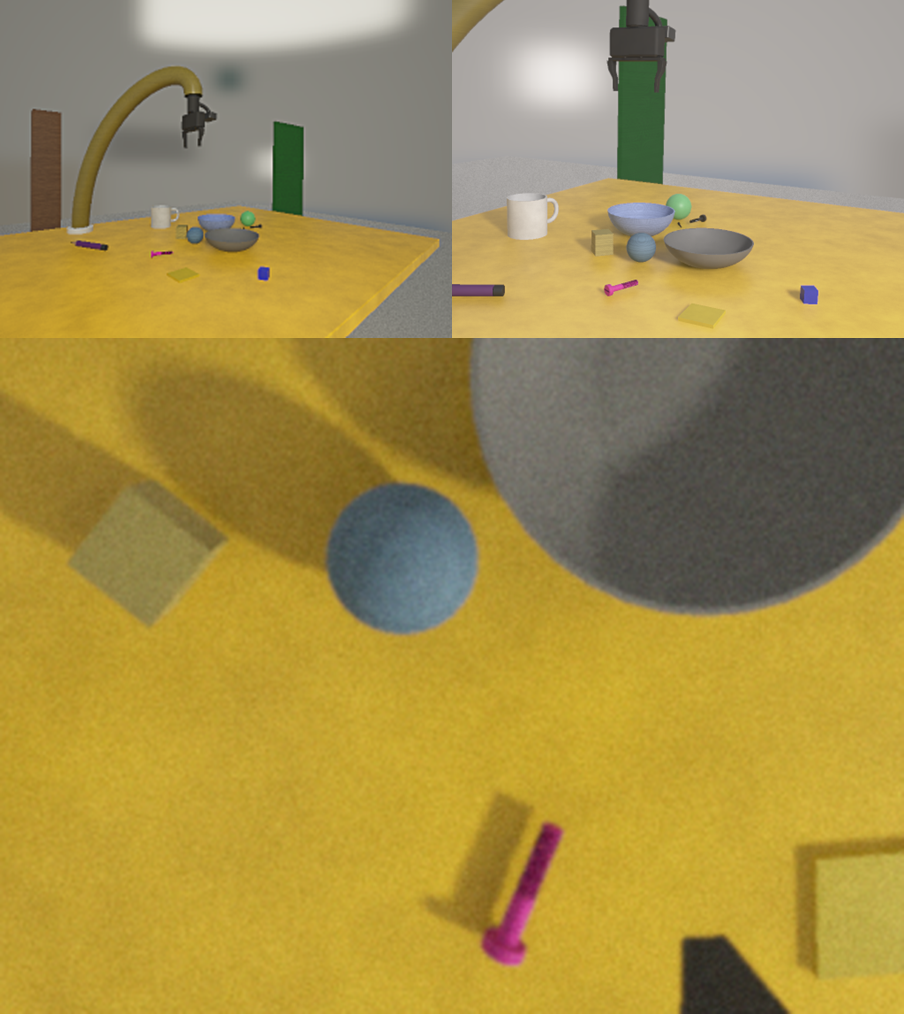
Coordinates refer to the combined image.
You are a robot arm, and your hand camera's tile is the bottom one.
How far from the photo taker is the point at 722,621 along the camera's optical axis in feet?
1.42

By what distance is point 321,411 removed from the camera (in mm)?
403

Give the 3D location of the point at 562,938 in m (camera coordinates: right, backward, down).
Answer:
(0.048, -0.461, 0.112)

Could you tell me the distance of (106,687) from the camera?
424mm

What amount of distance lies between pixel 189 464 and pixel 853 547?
25.4 cm

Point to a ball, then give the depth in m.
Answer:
[400,558], 0.362 m

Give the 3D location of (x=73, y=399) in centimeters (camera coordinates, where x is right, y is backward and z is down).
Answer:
(-14.7, -39.7, -10.7)

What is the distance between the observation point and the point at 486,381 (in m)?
0.37

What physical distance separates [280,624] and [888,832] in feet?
0.89

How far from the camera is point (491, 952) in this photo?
0.44m

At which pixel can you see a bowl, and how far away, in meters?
(714, 362), 0.402 meters

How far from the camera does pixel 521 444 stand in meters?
0.39

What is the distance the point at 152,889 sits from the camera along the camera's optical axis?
446mm

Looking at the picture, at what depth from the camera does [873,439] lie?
395mm

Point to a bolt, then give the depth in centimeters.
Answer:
(523,902), 44.1 centimeters

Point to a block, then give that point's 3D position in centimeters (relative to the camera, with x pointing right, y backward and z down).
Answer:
(146,550), at (-10.8, -36.9, -4.5)

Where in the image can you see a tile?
(876, 912)
